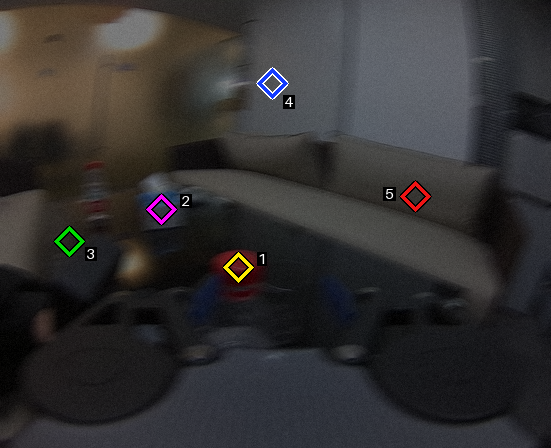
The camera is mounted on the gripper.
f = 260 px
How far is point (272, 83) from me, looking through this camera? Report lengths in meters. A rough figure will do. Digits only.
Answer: 2.1
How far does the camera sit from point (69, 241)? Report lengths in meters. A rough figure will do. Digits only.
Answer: 1.5
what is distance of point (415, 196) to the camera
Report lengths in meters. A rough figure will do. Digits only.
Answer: 1.2
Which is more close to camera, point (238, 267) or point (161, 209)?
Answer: point (238, 267)
